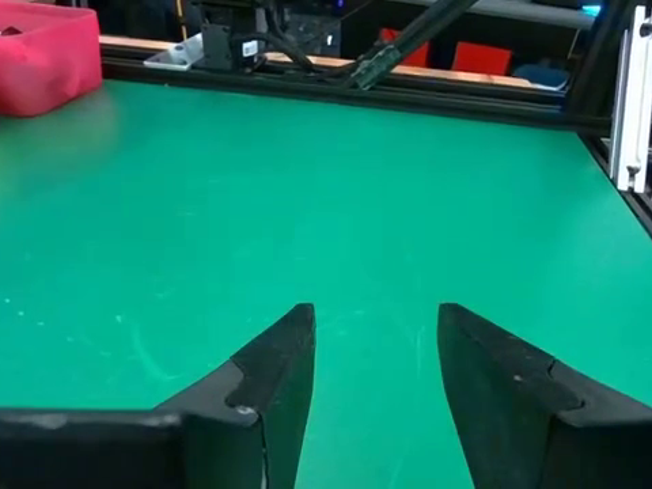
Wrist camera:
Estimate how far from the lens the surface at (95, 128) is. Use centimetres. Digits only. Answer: 36.9
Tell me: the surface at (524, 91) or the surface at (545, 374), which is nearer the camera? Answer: surface at (545, 374)
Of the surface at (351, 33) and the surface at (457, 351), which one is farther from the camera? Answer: surface at (351, 33)
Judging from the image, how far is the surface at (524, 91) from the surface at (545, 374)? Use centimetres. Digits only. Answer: 45.3
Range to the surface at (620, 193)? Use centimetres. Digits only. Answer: 33.5
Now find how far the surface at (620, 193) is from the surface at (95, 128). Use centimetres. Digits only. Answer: 42.5
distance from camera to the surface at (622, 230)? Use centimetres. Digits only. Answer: 29.3
